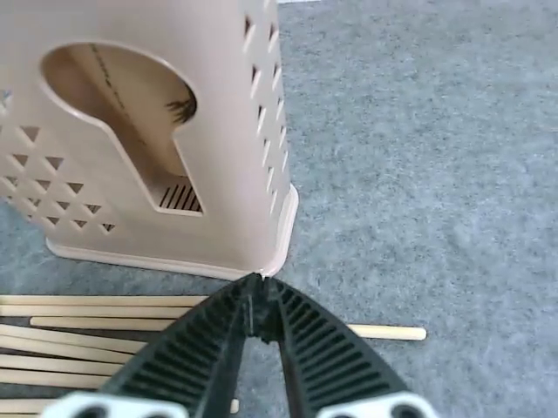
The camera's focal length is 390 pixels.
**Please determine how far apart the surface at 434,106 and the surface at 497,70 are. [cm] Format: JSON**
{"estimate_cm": 7}

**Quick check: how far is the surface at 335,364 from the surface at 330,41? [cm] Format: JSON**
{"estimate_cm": 32}

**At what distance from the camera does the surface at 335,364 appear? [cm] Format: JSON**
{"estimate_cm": 9}

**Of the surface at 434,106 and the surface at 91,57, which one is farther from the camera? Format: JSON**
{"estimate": "surface at 434,106"}

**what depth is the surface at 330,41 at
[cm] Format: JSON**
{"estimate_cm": 35}

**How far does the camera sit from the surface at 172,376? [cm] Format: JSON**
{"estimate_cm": 8}

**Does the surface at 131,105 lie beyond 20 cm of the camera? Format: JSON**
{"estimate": false}

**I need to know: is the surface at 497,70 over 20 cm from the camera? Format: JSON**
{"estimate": true}

